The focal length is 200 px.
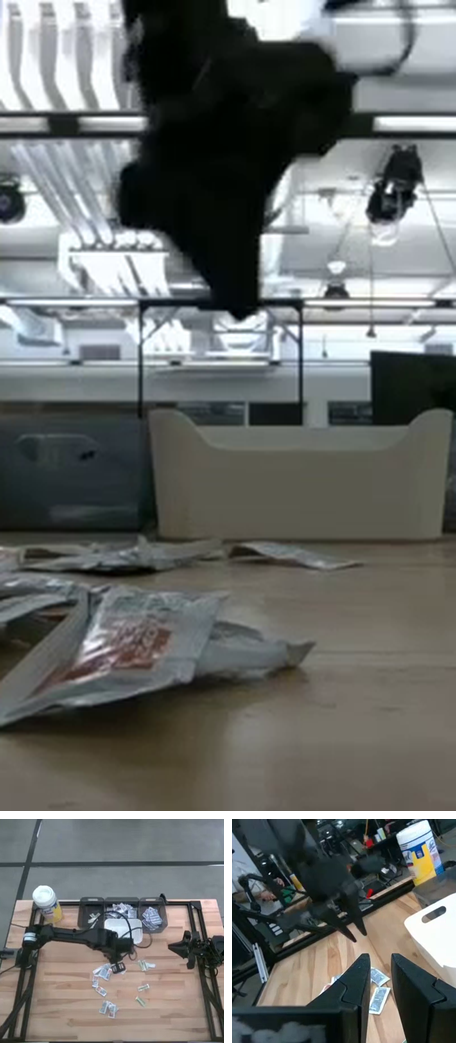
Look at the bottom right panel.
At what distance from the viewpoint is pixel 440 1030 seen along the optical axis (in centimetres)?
5.3

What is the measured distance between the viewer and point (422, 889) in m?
0.537

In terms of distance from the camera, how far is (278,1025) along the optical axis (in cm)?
3.5

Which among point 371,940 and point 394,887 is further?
point 394,887

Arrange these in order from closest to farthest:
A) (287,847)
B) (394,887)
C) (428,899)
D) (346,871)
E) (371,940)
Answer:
(287,847) → (346,871) → (428,899) → (371,940) → (394,887)

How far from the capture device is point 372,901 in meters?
0.804

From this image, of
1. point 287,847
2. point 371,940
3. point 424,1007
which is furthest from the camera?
point 371,940

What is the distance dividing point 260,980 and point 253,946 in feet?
0.426

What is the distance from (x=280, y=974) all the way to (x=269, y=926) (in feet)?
0.677

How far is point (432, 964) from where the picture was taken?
35.7 cm

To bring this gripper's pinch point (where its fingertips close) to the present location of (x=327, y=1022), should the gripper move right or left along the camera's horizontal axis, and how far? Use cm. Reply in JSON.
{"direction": "left", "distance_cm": 2.5}

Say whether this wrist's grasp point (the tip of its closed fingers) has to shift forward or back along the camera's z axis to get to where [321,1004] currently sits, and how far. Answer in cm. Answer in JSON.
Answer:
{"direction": "back", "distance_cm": 4.8}

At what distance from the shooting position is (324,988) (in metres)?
0.498

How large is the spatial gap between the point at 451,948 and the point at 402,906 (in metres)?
0.323

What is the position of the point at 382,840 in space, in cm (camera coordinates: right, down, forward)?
(67.9, -159.4, 351.3)

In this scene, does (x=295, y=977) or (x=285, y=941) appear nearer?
(x=295, y=977)

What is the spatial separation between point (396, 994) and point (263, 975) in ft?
2.352

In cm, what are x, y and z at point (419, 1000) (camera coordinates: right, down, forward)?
(2.6, 2.4, 6.7)

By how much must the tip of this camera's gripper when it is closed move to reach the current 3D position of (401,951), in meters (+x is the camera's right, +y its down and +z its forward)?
(0.113, 0.029, 0.359)

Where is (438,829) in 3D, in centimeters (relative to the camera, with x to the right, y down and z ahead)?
(216.9, -233.0, 443.9)

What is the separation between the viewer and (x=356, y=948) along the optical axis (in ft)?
1.956

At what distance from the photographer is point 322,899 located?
1.007 feet

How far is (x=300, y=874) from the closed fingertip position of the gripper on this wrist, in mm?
233

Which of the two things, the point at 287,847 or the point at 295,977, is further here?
the point at 295,977

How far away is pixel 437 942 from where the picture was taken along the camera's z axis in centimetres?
40.3

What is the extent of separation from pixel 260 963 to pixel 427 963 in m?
0.594

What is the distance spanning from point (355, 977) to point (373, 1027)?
29.2 cm
